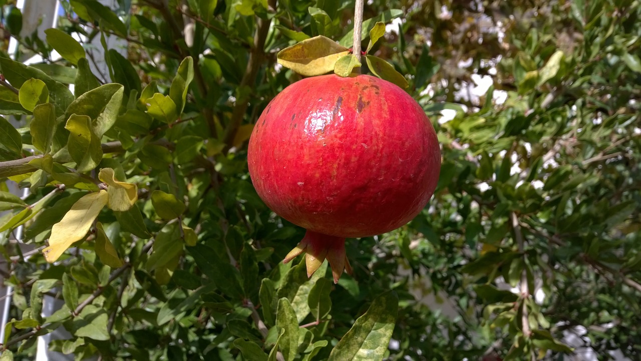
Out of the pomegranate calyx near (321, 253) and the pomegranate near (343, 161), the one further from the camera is the pomegranate calyx.
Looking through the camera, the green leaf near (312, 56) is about 27.8cm away.
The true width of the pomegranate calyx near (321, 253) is 2.9cm.
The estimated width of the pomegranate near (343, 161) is 8.4cm.
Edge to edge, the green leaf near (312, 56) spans 1.9cm.
